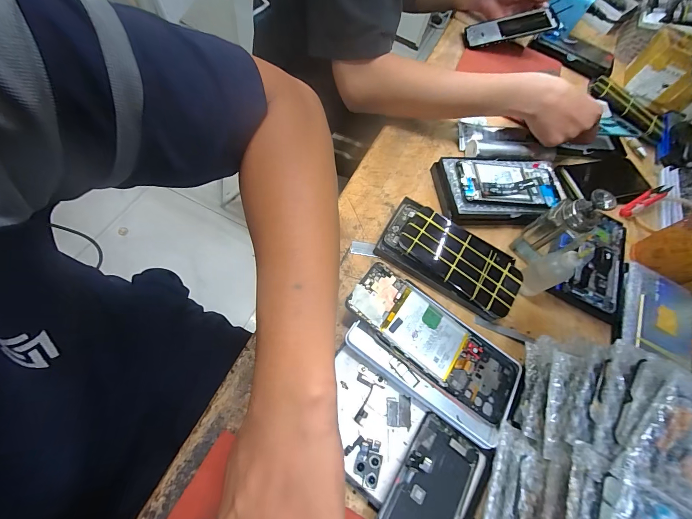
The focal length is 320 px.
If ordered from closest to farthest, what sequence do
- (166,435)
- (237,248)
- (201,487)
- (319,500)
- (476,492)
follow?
(319,500) < (201,487) < (476,492) < (166,435) < (237,248)

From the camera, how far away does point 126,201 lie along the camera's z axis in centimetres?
105.7

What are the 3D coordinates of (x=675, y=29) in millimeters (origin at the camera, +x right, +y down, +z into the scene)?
(630, -440, 603)

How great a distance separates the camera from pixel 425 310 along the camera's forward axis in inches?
13.96

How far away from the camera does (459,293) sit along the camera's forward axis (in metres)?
0.388

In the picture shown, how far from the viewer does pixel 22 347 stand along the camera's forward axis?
7.48 inches

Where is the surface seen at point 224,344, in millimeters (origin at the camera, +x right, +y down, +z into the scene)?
(-187, 130, 485)

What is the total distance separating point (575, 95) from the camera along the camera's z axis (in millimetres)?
419

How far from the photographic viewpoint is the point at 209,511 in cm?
26.6

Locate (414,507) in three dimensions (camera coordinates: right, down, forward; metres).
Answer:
(0.062, 0.225, 0.286)

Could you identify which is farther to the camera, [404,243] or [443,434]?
[404,243]

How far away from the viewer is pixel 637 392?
246 millimetres

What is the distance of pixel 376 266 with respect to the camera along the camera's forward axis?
36.2 centimetres

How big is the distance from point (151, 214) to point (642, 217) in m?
1.283

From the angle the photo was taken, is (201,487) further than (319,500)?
Yes

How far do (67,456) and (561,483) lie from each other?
49.4 cm

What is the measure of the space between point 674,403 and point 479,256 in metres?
0.218

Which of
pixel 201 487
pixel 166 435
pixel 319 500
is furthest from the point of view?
pixel 166 435

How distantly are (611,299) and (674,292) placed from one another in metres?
0.089

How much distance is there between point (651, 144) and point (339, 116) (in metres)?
0.582

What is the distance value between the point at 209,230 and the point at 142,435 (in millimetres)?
847

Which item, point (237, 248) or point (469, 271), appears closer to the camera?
point (469, 271)

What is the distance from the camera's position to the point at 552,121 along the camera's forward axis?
0.449 meters
